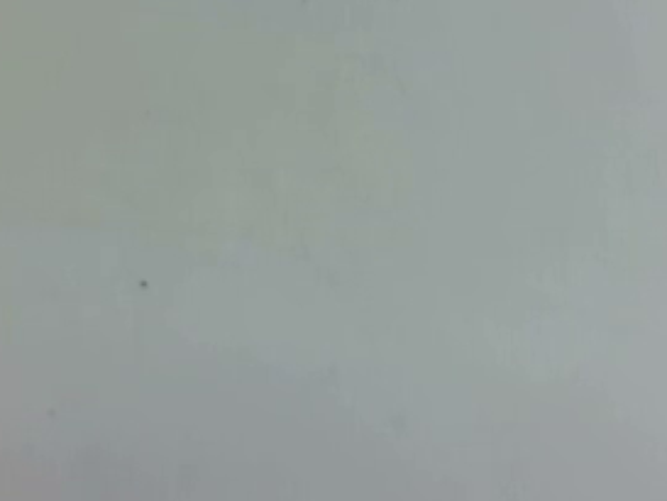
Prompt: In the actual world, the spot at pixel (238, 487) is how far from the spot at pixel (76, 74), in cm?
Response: 14.2

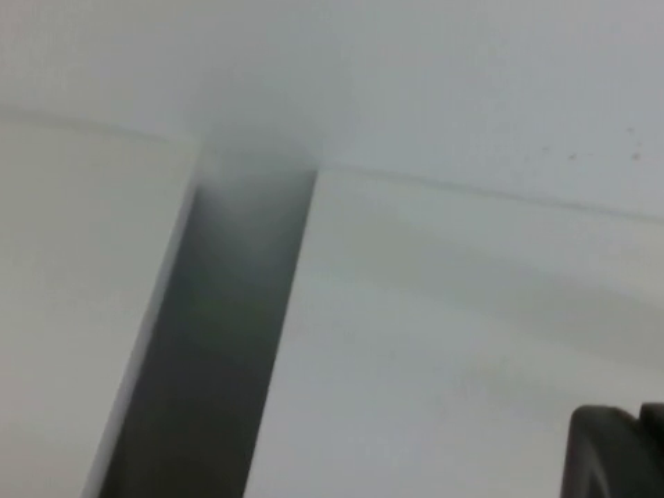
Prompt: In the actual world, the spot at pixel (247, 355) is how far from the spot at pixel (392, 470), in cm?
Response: 38.8

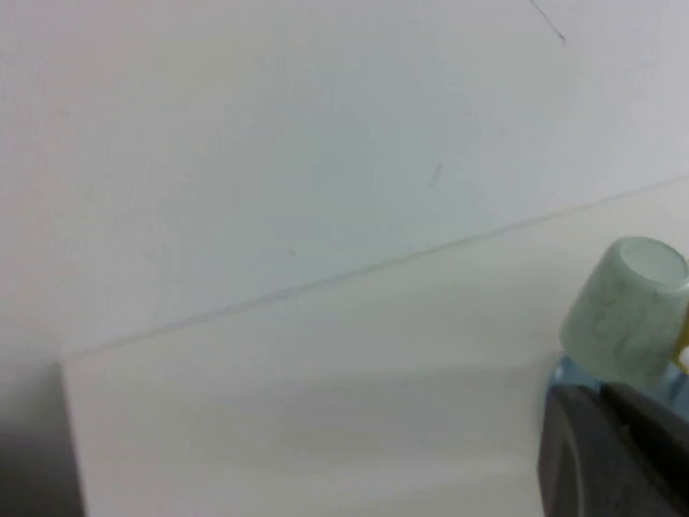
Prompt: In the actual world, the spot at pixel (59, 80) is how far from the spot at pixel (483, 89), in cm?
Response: 33.8

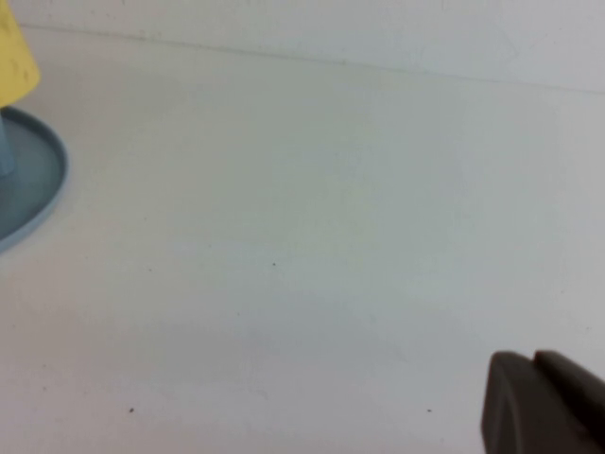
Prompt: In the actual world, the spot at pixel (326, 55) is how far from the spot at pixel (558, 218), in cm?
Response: 27.8

